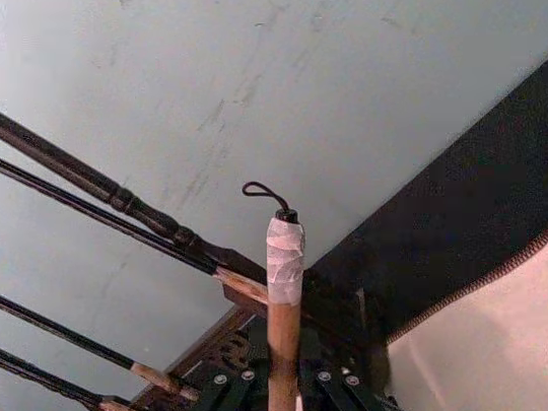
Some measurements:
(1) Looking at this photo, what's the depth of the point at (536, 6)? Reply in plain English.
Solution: The camera is 11.3 inches from the point at (536, 6).
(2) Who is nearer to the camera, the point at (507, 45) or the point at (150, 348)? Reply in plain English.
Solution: The point at (507, 45) is nearer.
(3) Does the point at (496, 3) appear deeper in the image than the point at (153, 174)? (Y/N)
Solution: N
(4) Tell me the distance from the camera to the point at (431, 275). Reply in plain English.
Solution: Maybe 11.1 inches.
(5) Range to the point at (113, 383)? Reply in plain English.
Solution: Its depth is about 26.2 inches.
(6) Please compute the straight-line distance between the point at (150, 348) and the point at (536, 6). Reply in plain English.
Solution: About 23.5 inches.
